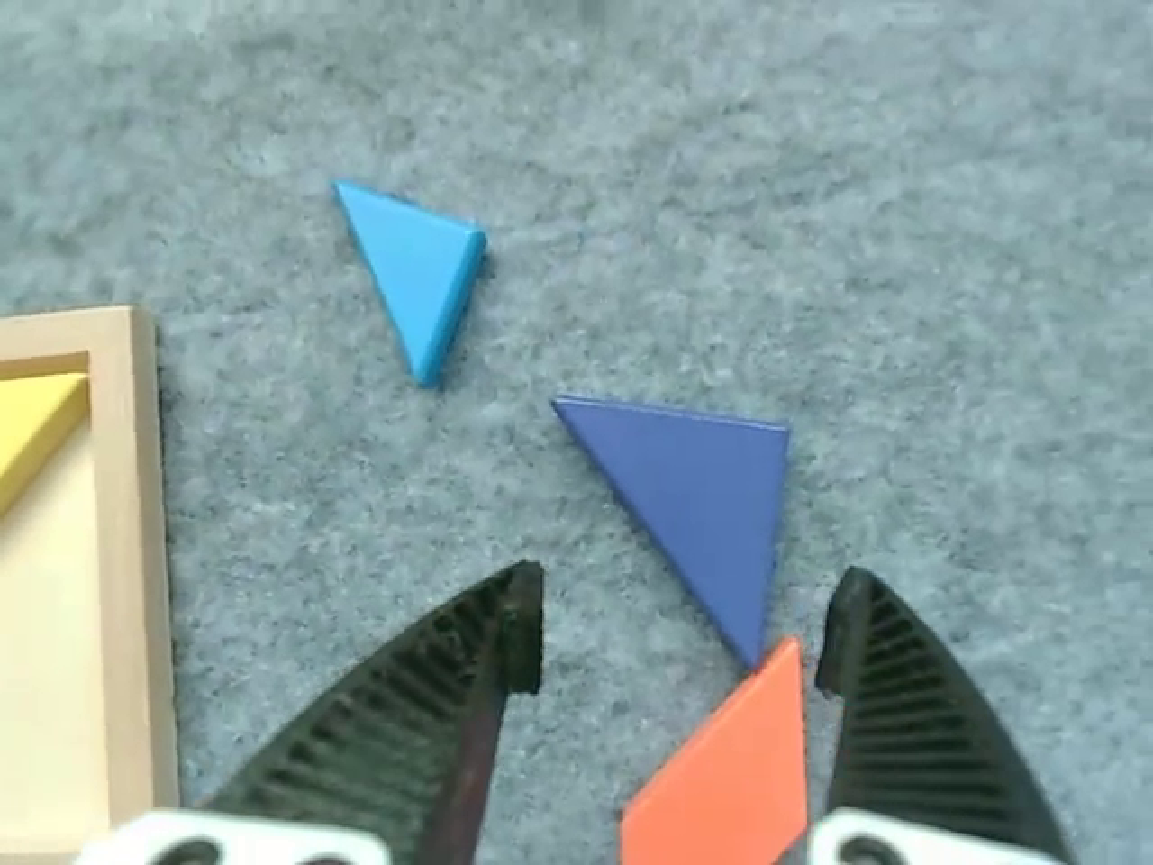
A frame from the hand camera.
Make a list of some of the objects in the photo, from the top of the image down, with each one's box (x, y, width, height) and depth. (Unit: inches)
- dark blue triangle block: [335, 182, 151, 205]; 6.5 in
- wooden tray: [0, 306, 178, 559]; 6.8 in
- yellow block: [0, 373, 88, 144]; 6.7 in
- dark blue triangle block: [553, 396, 236, 273]; 6.1 in
- orange parallelogram block: [622, 638, 185, 227]; 6.0 in

